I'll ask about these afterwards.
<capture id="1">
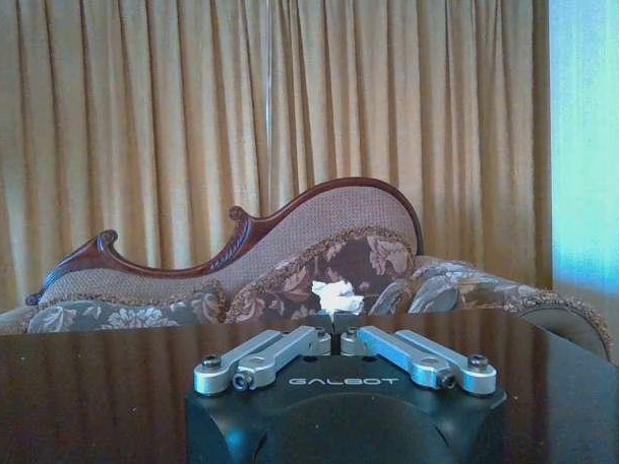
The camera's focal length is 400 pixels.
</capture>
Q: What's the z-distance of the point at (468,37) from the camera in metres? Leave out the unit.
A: 2.30
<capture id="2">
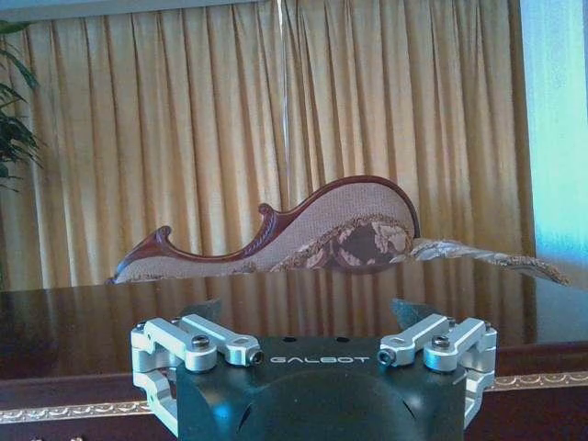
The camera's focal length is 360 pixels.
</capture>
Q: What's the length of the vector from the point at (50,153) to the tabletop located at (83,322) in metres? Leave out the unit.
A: 2.46
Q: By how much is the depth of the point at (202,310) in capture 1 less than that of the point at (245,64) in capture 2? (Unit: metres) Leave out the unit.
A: 0.94
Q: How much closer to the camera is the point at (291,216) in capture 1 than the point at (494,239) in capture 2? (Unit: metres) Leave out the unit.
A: 0.73
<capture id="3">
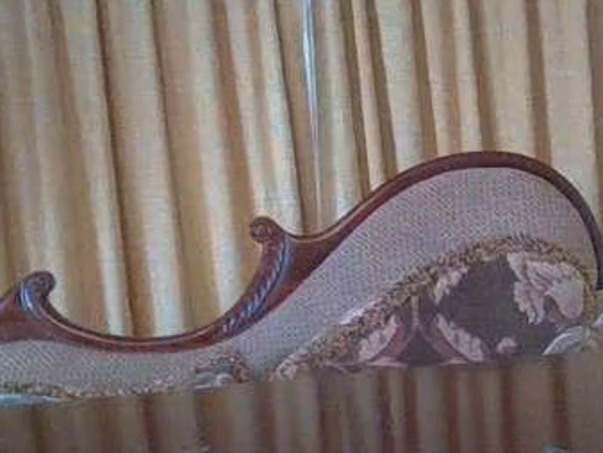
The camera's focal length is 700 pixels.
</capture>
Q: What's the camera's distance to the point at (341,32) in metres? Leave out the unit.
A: 2.22
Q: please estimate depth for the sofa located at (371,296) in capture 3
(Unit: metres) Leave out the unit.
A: 1.46
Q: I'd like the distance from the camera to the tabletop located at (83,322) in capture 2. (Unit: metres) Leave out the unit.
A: 0.50
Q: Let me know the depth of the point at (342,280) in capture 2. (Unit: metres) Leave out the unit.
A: 0.63
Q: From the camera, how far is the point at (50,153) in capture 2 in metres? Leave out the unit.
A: 2.46
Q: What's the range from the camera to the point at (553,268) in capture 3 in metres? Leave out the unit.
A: 1.38
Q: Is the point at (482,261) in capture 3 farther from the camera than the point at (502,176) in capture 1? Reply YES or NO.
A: NO
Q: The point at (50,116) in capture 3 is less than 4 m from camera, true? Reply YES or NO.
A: YES
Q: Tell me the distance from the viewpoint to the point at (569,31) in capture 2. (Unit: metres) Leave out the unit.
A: 1.68
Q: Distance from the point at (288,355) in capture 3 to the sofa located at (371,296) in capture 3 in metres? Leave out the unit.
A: 0.26
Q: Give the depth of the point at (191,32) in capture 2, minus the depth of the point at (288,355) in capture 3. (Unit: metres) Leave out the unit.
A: 0.85
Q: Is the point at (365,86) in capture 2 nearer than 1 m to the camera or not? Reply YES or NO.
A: NO
